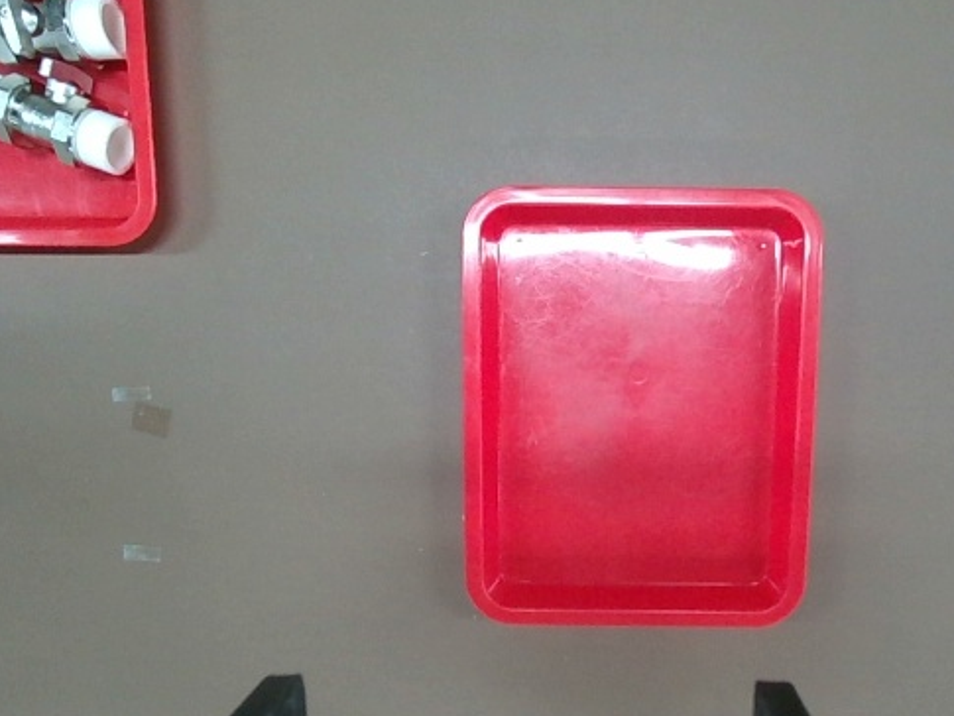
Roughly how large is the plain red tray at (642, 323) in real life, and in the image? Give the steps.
Real size ~ 32.8 cm
Edges: (642, 189), (642, 624)
Size in the image = 624 - 189 = 435 px
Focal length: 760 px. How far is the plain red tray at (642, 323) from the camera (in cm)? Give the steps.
Depth = focal length * real size / size in the image = 760 * 32.8 / 435 = 57.3 cm
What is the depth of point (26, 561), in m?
0.62
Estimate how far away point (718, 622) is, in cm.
59.2
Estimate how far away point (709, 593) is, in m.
0.61
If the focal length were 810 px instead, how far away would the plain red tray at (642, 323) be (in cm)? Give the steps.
Depth = focal length * real size / size in the image = 810 * 32.8 / 435 = 61.1 cm
